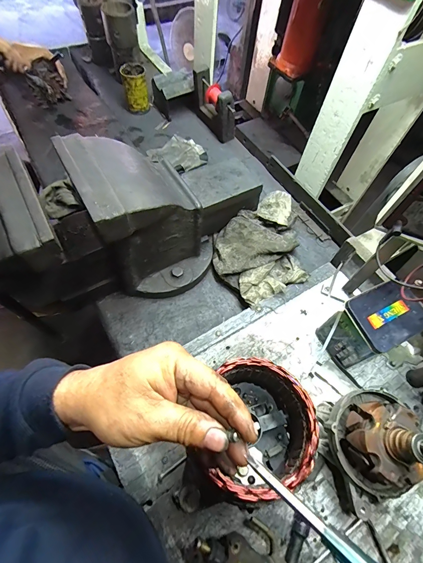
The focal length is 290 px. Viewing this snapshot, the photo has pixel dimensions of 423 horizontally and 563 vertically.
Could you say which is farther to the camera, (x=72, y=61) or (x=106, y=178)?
(x=72, y=61)

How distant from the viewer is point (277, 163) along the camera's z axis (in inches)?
31.94

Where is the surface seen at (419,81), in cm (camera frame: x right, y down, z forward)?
(49.1, -47.3, 67.6)

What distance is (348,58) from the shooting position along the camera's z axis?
627 millimetres

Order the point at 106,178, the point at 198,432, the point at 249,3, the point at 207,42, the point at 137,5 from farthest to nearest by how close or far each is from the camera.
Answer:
the point at 249,3
the point at 207,42
the point at 137,5
the point at 106,178
the point at 198,432

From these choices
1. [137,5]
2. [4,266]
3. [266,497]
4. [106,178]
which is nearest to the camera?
[266,497]

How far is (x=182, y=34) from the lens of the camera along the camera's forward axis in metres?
2.02

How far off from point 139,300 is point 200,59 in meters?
1.00

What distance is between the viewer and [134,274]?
0.57m

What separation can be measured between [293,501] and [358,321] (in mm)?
350

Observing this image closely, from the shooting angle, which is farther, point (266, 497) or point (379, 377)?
point (379, 377)

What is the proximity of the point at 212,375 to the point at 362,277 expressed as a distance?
1.535 ft

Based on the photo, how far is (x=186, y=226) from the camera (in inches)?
21.46

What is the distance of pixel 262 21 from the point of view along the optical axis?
3.747 feet

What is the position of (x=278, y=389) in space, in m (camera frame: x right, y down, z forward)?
(0.078, 0.127, 0.335)

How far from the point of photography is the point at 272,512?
0.44 meters

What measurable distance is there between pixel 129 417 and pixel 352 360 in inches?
17.11

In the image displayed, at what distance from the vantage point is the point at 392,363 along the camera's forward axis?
0.56 metres

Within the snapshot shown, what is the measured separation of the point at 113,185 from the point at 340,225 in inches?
21.48

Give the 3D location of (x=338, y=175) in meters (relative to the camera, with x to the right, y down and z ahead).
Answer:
(0.500, -0.419, 1.126)

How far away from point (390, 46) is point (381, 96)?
0.11m

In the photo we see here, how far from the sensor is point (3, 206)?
0.39 metres

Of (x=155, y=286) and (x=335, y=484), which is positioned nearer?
(x=335, y=484)
